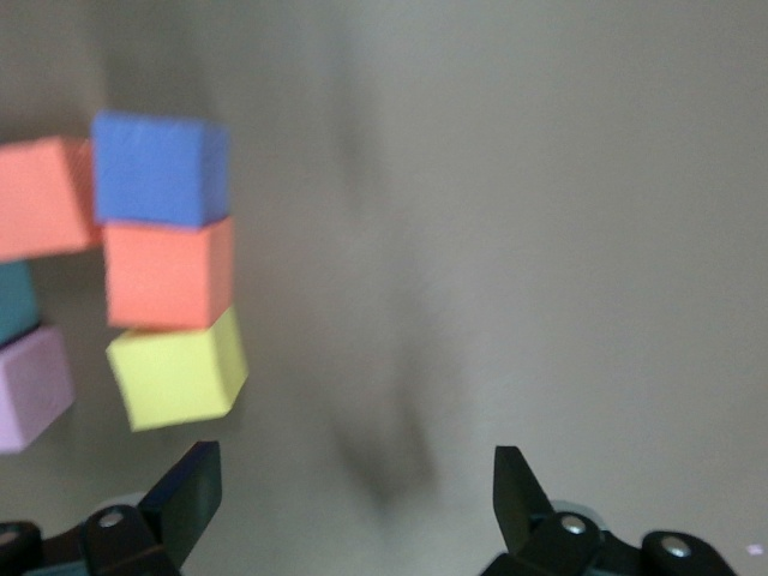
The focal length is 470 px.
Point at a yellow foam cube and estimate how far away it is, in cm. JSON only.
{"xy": [180, 377], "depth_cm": 29.5}
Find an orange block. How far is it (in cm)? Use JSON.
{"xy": [169, 275], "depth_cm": 27.9}
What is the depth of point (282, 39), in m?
0.302
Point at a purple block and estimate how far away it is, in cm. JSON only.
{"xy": [36, 381], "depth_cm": 31.6}
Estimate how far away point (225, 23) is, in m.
0.297
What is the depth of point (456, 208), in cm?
33.8
